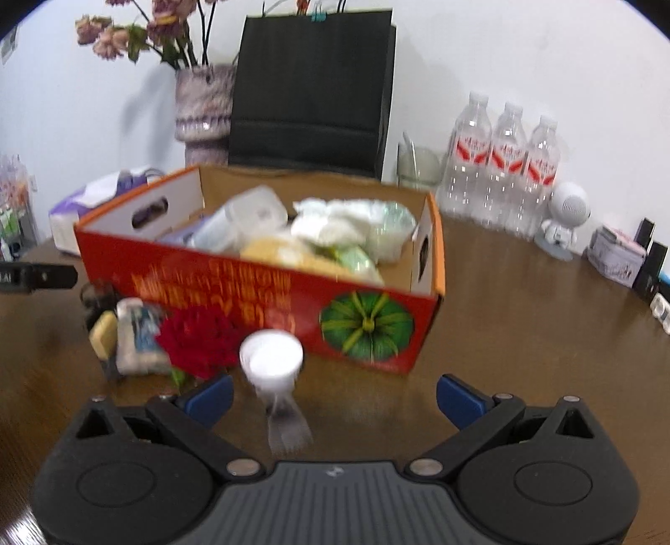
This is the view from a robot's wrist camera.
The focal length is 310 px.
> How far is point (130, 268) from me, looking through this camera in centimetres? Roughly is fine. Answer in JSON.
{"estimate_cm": 22}
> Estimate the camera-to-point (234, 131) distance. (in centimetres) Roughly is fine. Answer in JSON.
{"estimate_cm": 45}
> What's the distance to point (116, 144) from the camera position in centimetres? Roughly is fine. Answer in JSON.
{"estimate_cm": 66}
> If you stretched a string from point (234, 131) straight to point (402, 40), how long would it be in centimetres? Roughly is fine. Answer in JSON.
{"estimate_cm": 34}
